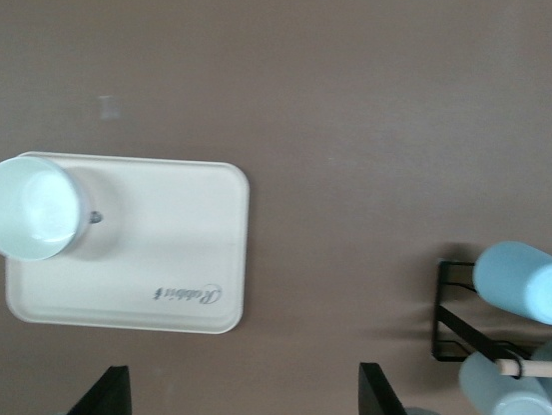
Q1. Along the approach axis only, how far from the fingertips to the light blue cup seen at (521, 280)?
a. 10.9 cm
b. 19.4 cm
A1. b.

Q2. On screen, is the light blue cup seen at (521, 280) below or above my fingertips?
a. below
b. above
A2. b.

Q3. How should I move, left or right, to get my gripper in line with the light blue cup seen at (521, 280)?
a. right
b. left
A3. a.

